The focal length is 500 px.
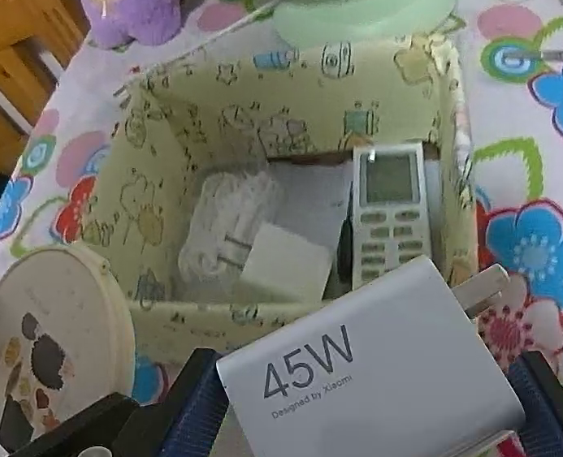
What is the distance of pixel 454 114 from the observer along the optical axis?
216 mm

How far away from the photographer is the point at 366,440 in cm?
9.4

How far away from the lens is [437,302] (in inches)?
4.06

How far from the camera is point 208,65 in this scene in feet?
0.939

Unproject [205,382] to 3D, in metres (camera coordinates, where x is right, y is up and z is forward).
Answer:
(-0.017, -0.033, 0.105)

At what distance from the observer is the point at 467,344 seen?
9.8 centimetres

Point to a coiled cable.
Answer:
(218,226)

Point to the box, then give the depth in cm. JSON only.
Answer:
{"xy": [162, 122], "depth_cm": 31.5}

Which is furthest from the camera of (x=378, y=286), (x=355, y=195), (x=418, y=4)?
(x=418, y=4)

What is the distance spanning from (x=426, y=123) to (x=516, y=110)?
91mm

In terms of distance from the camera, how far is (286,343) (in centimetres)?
10.9

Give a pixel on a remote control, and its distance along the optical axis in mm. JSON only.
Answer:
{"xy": [389, 203], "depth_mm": 283}

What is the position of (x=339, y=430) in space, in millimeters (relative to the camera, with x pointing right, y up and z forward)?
(11, -41, 96)

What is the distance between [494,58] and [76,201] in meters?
0.370

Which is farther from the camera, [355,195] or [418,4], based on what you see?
[418,4]

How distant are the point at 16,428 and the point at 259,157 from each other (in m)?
0.240

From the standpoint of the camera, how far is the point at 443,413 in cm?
9.3

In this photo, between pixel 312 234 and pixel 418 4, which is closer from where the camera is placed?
pixel 312 234

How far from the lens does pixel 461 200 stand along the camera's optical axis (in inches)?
7.49

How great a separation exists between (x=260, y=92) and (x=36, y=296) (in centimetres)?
18.5
